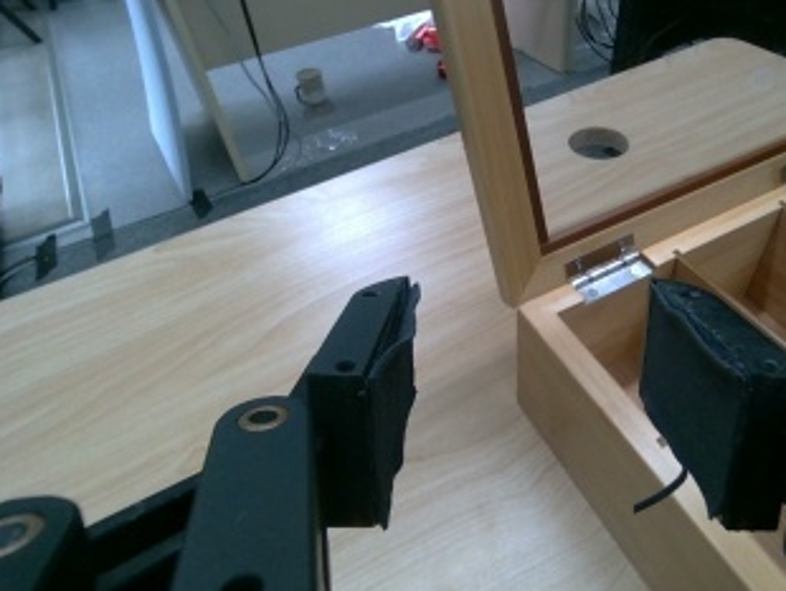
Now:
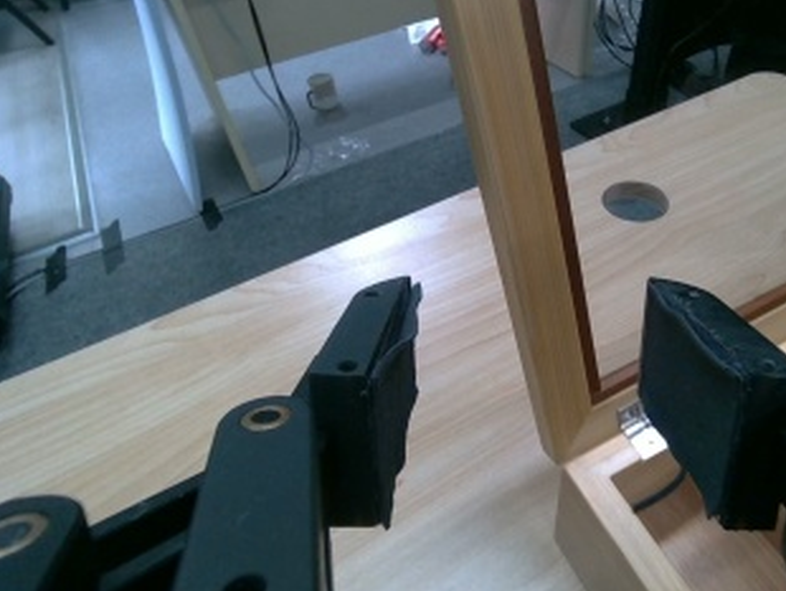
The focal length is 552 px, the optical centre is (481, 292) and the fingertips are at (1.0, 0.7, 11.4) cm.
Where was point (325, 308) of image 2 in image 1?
[313, 232]
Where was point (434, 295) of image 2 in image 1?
[414, 219]
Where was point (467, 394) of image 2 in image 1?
[443, 295]
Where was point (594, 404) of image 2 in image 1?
[543, 254]
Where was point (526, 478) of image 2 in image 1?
[494, 356]
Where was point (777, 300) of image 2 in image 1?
[702, 181]
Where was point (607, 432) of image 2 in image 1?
[556, 282]
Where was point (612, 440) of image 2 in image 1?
[561, 287]
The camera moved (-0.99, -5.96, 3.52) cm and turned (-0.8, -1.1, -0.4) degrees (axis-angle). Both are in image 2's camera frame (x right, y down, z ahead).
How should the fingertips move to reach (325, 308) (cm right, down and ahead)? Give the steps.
Match in image 1: (313, 232)
Lens distortion: small
With the camera's turn undone = (313, 232) rotated by (0.8, 1.1, 0.4) degrees = (325, 223)
Parallax in y = 223 − 308 = -85 px
Pixels from centre = 223 − 292 = -69 px
Depth = (focal length × move down − pixels from centre × move ahead) ÷ parallax = (552 × (-5.96) − (-69) × 3.52) ÷ (-85) = (-3289.92 − (-242.88)) ÷ (-85) = -3047.04 ÷ (-85) = 35.8 cm
Right of the camera = (x − centre x) × depth ÷ focal length = (325 − 481) × 35.8 ÷ 552 = -10.1 cm
Down from the camera = (y − centre y) × depth ÷ focal length = (308 − 292) × 35.8 ÷ 552 = 1.0 cm
From the fingertips = (right, down, depth) − fingertips = (-10.1, 1.0, 35.8) − (1.0, 0.7, 11.4) = (-11.1, 0.3, 24.4) cm
Between the fingers? no
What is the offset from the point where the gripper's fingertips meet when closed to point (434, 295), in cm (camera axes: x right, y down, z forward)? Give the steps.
Match in image 1: (414, 219)
Lens distortion: small
With the camera's turn undone = (414, 219) rotated by (0.8, 1.1, 0.4) degrees = (425, 211)
Parallax in y = 211 − 295 = -84 px
Pixels from centre = 211 − 292 = -81 px
Depth = (focal length × move down − pixels from centre × move ahead) ÷ parallax = (552 × (-5.96) − (-81) × 3.52) ÷ (-84) = (-3289.92 − (-285.12)) ÷ (-84) = -3004.8 ÷ (-84) = 35.8 cm
Right of the camera = (x − centre x) × depth ÷ focal length = (434 − 481) × 35.8 ÷ 552 = -3.0 cm
Down from the camera = (y − centre y) × depth ÷ focal length = (295 − 292) × 35.8 ÷ 552 = 0.2 cm
From the fingertips = (right, down, depth) − fingertips = (-3.0, 0.2, 35.8) − (1.0, 0.7, 11.4) = (-4.0, -0.5, 24.4) cm
Between the fingers? no
